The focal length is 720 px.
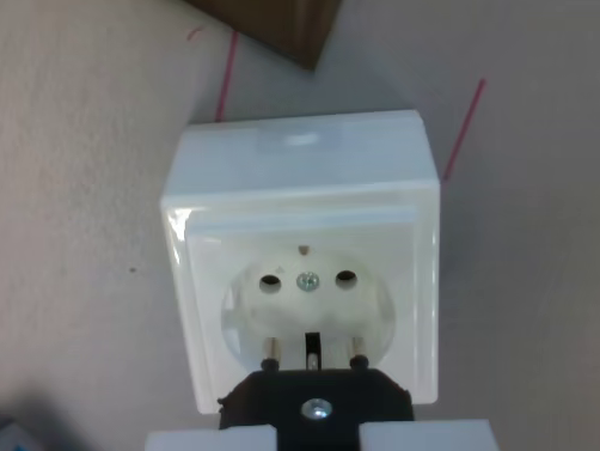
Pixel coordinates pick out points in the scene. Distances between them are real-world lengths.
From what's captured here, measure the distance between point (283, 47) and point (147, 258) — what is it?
0.075m

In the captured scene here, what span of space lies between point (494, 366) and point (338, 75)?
0.107m

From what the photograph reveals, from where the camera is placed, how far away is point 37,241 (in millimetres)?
210

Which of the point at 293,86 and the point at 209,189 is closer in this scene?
the point at 209,189

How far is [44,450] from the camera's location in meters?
0.246

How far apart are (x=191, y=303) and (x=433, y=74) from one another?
3.39 inches

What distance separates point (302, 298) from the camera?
0.583 feet

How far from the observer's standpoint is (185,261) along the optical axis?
15.5cm

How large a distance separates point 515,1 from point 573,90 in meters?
0.028

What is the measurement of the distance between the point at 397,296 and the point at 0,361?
0.451 feet

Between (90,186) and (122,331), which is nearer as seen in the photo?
(90,186)

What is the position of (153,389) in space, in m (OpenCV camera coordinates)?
(-0.048, 0.053, 0.234)

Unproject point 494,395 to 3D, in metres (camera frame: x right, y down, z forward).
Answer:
(0.063, 0.055, 0.235)

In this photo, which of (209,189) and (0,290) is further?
(0,290)

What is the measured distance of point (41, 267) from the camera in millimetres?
214

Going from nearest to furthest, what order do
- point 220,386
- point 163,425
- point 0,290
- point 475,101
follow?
point 220,386 → point 475,101 → point 0,290 → point 163,425

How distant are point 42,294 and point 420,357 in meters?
0.117

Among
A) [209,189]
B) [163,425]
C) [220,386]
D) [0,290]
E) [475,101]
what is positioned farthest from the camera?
[163,425]

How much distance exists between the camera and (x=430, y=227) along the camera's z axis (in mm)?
156

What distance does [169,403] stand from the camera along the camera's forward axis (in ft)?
0.778

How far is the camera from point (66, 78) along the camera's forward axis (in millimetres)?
189

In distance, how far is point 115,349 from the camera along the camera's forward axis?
8.94 inches

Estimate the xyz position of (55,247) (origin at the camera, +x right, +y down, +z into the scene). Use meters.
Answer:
(-0.071, 0.006, 0.211)
